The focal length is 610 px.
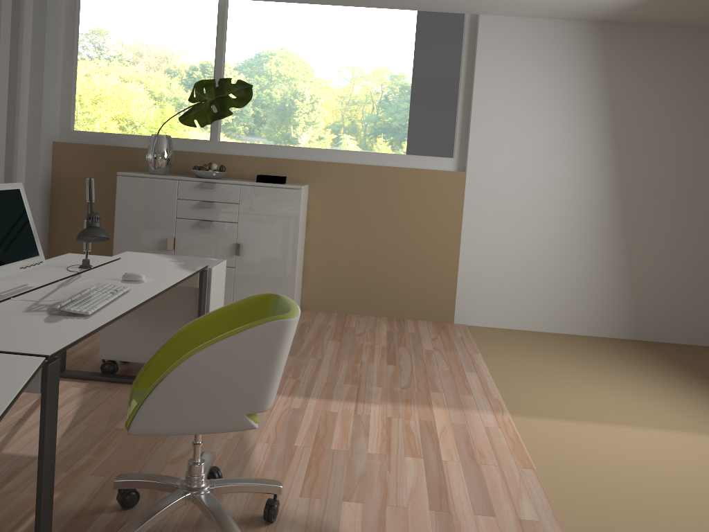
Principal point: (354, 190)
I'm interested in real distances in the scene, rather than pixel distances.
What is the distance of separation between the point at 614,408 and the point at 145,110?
4.33 metres

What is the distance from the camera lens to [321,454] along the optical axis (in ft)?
9.06

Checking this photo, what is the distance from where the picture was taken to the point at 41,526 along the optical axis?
1844 mm

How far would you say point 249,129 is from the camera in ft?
17.6

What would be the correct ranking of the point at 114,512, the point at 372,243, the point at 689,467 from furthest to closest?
the point at 372,243
the point at 689,467
the point at 114,512

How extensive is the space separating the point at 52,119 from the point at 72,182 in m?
0.57

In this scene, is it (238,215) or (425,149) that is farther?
(425,149)

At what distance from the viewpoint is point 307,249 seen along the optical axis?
5275mm

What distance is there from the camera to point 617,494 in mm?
2605

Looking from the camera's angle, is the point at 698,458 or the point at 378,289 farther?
the point at 378,289

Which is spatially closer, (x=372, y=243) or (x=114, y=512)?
(x=114, y=512)

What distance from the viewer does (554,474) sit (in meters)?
2.74

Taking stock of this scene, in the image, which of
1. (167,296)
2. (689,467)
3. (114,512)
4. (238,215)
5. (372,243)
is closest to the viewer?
(114,512)

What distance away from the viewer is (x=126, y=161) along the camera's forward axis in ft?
17.5

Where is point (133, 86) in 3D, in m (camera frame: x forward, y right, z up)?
(5.40, -1.96, 0.92)

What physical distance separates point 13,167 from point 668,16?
5399 mm

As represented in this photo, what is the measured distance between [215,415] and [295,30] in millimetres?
3950

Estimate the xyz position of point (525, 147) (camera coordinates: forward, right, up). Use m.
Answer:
(5.13, 1.44, 0.36)

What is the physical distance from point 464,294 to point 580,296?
38.3 inches

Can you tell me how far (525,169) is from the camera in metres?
5.14

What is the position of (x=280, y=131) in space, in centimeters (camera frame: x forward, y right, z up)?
(535, -65, 52)

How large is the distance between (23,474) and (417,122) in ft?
12.5

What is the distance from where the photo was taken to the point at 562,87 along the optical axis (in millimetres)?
5092
